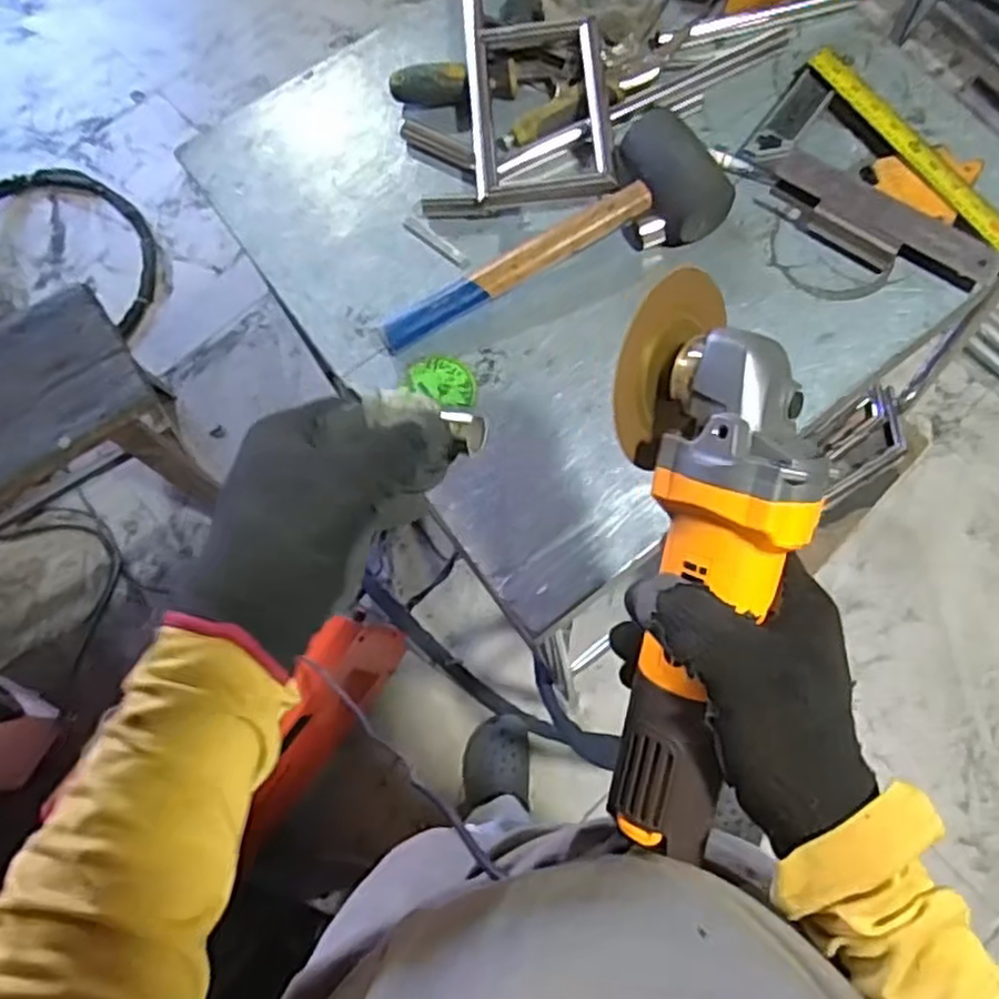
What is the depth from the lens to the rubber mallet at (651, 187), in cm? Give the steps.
Edge pixels: (390, 353), (680, 117)
Physical span across the view ≈ 30.7 cm
Span in the image = √((680 − 390)² + (353 − 117)²) = 374 px
Focal length ≈ 770 px
Distance from the camera = focal length × physical span ÷ span in the image = 770 × 30.7 ÷ 374 = 63.2 cm
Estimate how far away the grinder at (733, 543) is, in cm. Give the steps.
Edge pixels: (706, 272), (699, 863)
Physical span across the view ≈ 28.6 cm
Span in the image = √((706 − 699)² + (863 − 272)²) = 591 px
Distance from the camera = focal length × physical span ÷ span in the image = 770 × 28.6 ÷ 591 = 37.3 cm
